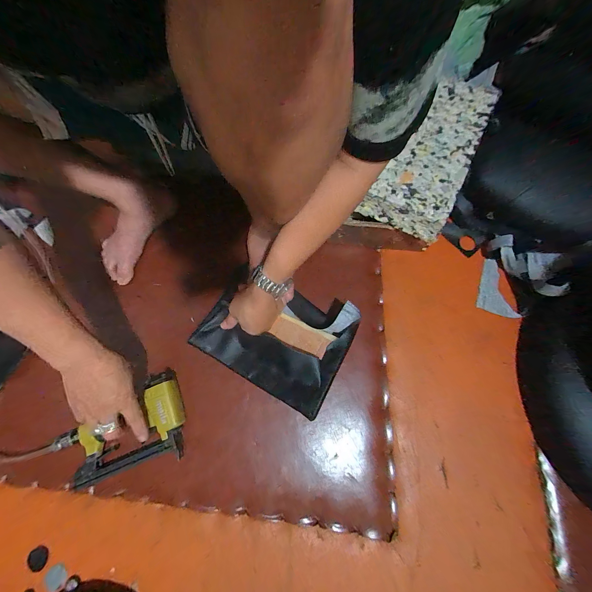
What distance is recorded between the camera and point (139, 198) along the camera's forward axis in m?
0.511

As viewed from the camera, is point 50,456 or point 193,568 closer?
point 193,568

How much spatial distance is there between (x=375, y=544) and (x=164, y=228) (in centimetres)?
72.7

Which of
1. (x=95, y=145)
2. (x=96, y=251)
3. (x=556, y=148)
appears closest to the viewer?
(x=556, y=148)

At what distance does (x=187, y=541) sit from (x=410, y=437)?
0.410 meters

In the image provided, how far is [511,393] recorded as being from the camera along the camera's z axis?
1.559ft

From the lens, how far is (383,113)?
0.219m

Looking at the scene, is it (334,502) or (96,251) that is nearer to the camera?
(334,502)

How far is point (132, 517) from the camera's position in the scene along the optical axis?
1.390 feet

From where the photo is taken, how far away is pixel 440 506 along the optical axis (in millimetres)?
412

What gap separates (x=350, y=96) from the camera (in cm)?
20.0

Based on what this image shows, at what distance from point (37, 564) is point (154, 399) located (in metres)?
0.295

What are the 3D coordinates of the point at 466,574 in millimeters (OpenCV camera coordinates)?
(257, 420, 378)

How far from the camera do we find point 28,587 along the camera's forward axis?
0.389 m

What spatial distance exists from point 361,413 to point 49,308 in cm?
49.7

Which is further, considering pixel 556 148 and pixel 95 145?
pixel 95 145

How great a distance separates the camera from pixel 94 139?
503mm

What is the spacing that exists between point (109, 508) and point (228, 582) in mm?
234

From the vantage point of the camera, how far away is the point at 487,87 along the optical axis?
51.9 cm

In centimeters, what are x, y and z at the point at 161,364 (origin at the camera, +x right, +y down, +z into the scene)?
(-26.5, 13.4, 49.1)

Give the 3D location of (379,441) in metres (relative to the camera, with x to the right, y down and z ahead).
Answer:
(0.150, 0.260, 0.446)

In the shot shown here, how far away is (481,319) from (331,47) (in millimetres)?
560

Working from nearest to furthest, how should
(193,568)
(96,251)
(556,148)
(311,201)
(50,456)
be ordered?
(311,201)
(556,148)
(193,568)
(50,456)
(96,251)
